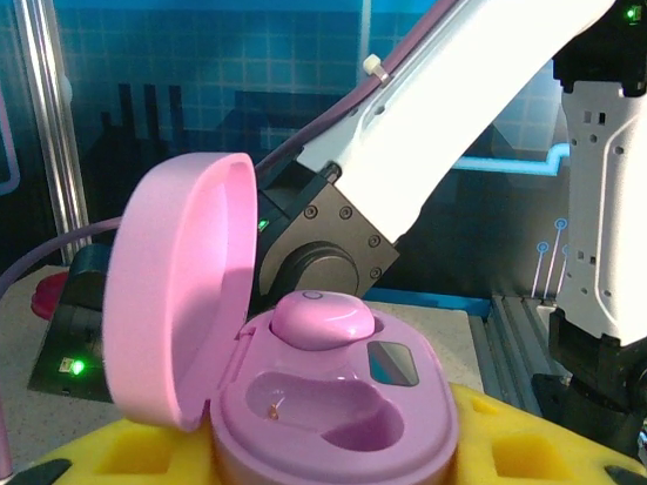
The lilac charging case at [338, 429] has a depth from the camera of 7.0 cm.
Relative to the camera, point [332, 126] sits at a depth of 24.4 cm.
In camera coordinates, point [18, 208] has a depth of 72.0 cm.
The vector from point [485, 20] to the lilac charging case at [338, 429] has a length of 21.2 cm.
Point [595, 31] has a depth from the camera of 27.1 cm.
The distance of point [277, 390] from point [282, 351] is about 0.9 cm.
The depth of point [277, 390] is 7.4 cm.
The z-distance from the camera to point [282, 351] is 8.1 cm.
